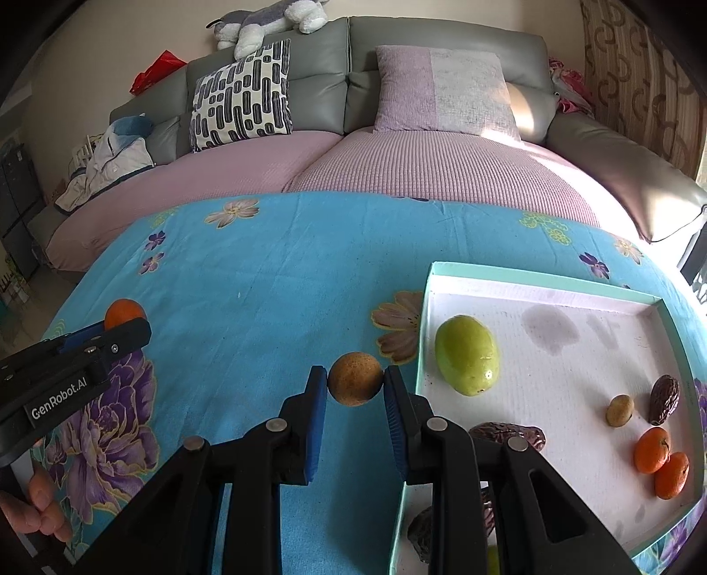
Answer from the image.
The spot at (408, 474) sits 6.3 centimeters from the camera.
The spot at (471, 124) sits 53.6 centimeters from the camera.
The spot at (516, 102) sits 56.0 centimeters from the camera.
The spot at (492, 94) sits 49.3 centimeters from the camera.
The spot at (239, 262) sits 27.4 centimeters from the camera.
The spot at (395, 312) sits 21.5 centimeters from the camera.
